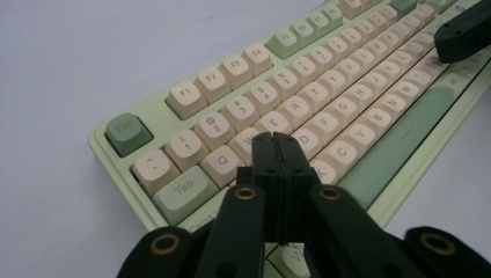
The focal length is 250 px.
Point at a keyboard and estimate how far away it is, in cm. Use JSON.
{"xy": [342, 82], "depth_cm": 16.7}
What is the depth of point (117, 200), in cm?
14.6
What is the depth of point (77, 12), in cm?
25.3
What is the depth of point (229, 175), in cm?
12.7
